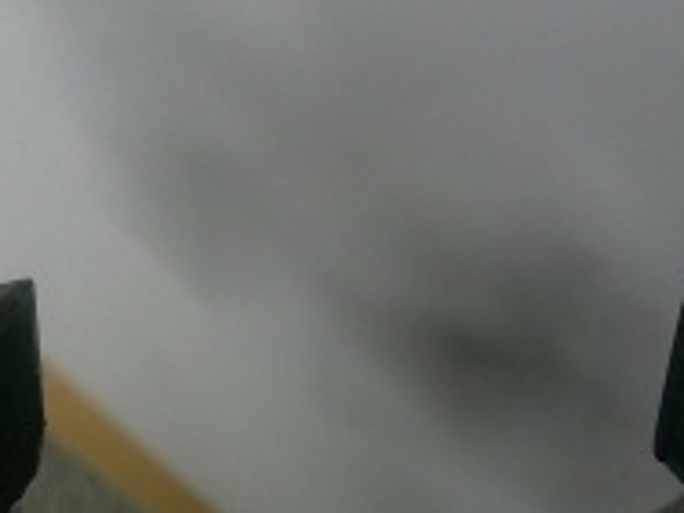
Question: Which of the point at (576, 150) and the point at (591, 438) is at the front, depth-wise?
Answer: the point at (576, 150)

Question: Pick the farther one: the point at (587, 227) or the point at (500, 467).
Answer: the point at (500, 467)

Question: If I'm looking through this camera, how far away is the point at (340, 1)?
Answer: 11.7 centimetres

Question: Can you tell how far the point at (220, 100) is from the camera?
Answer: 12.4 centimetres

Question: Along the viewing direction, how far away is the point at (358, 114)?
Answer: 12.3 centimetres

